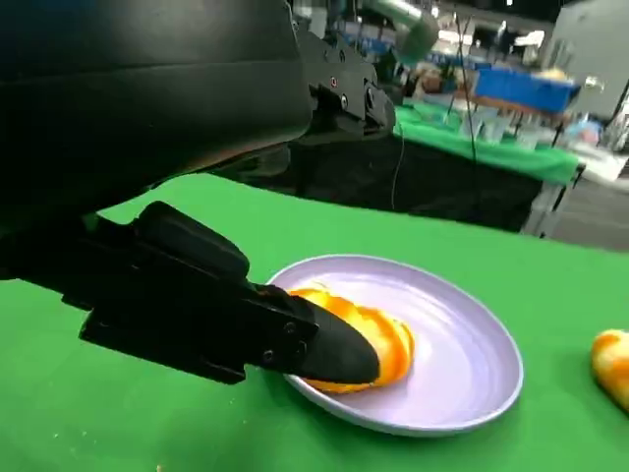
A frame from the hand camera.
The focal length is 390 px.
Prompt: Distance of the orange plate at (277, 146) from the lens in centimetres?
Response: I can't answer that: there isn't an orange plate in the photo.

